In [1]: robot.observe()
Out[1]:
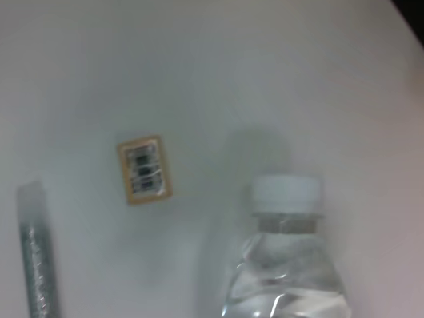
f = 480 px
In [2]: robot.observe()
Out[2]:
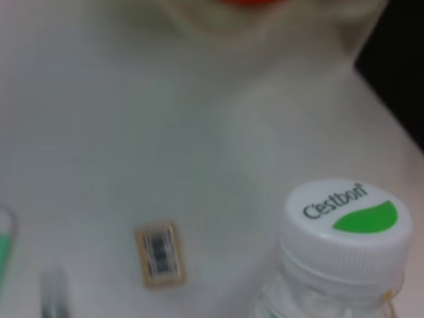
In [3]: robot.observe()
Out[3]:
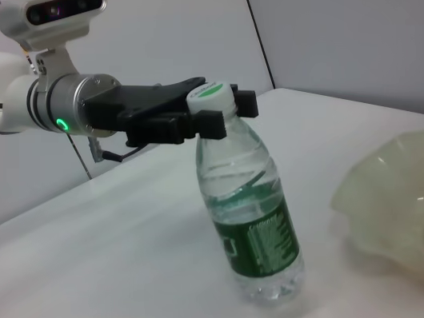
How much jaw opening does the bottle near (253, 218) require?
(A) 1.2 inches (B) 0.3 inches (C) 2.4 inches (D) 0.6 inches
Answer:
(C)
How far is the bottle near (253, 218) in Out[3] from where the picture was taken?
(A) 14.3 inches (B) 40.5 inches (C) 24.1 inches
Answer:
(A)
